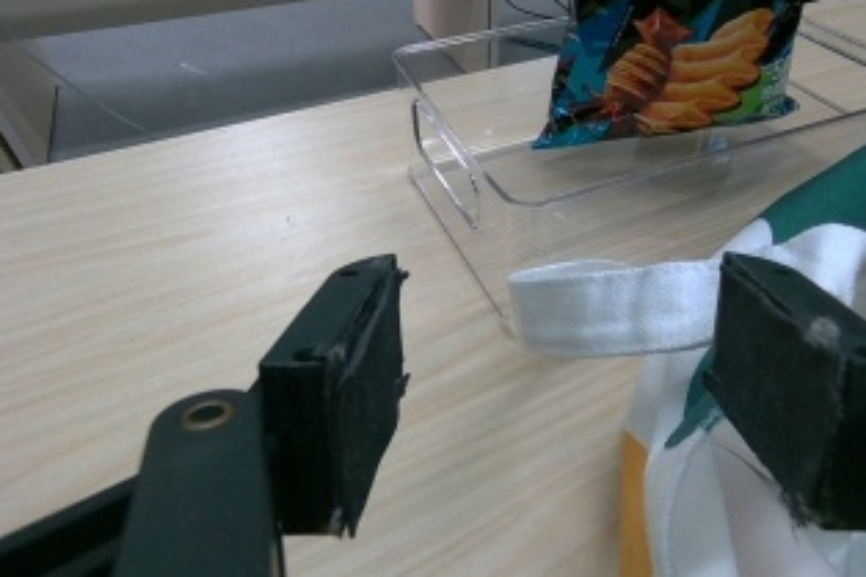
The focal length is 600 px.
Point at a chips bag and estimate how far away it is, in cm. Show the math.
Pixel: (677, 48)
Edge pixels: (569, 35), (792, 35)
Span in pixels = 792 - 569 = 223 px
Actual span ≈ 12.4 cm
Distance = focal length * actual span / span in pixels = 600 * 12.4 / 223 = 33.4 cm
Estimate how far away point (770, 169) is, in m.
0.389
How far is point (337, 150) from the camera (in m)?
0.389
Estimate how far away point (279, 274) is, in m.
0.304
